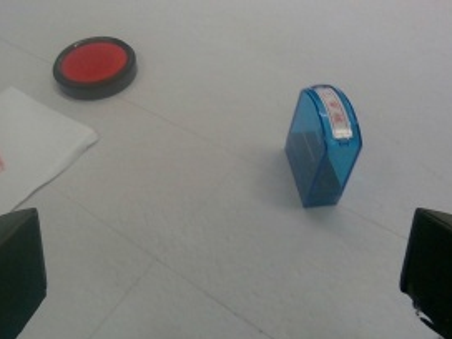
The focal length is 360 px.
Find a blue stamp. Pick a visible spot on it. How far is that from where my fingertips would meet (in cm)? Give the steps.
Where the fingertips would meet: at (217, 220), depth ≈ 11.2 cm
Blue stamp: at (323, 145), depth ≈ 18.3 cm
Ahead = object depth - fingertip depth = 18.3 - 11.2 = 7.1 cm
Right of the fingertips ≈ 6.0 cm
Down from the fingertips ≈ -3.4 cm
Straight-line distance = √(ahead² + right² + down²) = √(7.1² + 6.0² + (-3.4)²) = 9.9 cm
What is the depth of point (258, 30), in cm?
32.9
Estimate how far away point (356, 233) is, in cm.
20.9
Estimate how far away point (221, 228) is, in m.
0.22
